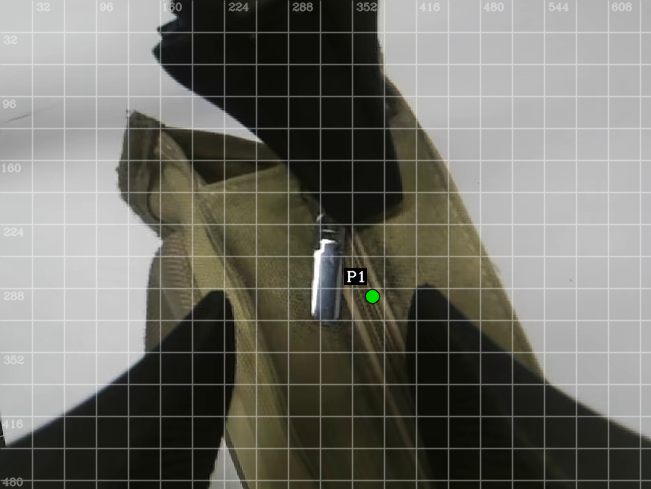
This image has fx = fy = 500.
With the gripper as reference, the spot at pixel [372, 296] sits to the right.
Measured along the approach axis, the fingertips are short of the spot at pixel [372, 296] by 0.9 inches.
